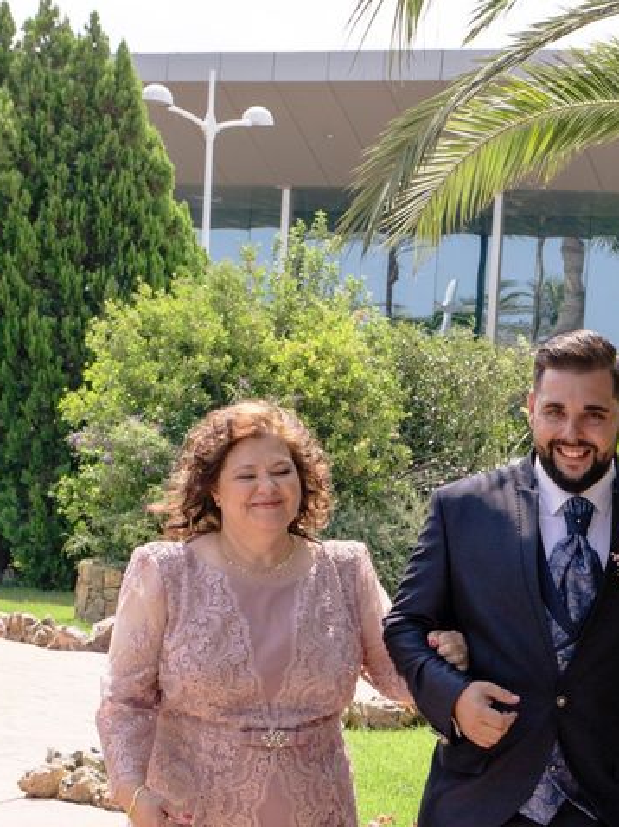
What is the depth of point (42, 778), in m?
6.996
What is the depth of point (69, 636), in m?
11.758
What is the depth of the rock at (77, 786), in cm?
697.3
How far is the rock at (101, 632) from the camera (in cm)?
1175.0
